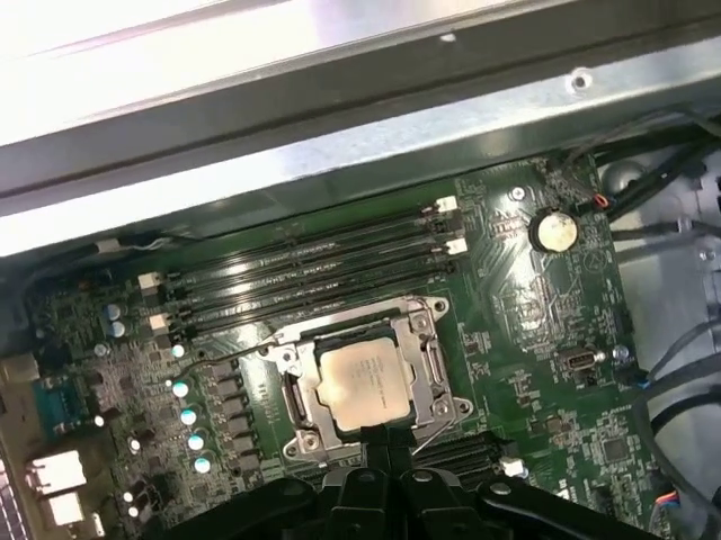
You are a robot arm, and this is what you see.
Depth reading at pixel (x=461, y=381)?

23.9 centimetres

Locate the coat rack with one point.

coat rack not found

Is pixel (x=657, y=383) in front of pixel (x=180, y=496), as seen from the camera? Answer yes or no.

yes

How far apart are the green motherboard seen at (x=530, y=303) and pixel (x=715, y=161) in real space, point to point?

12.6 centimetres

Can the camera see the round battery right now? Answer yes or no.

yes

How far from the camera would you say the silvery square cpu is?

22.9 centimetres

